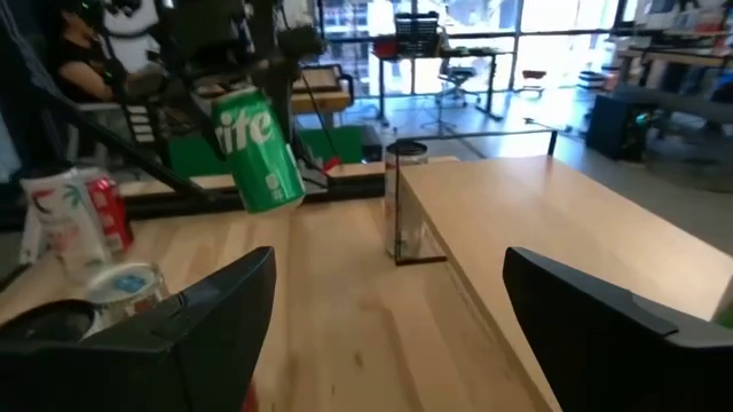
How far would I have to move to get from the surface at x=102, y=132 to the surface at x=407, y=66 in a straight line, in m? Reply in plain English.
Just about 4.27 m.

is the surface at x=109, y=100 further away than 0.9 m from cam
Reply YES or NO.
YES

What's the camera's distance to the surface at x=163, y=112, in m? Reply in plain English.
1.64 m from the camera.

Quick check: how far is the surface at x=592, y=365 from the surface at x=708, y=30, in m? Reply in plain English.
They're about 4.05 m apart.

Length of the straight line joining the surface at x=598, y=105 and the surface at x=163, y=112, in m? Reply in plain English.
approx 3.45 m

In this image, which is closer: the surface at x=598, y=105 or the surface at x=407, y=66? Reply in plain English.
Closer: the surface at x=598, y=105

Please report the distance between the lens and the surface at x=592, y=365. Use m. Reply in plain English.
About 0.07 m from the camera.

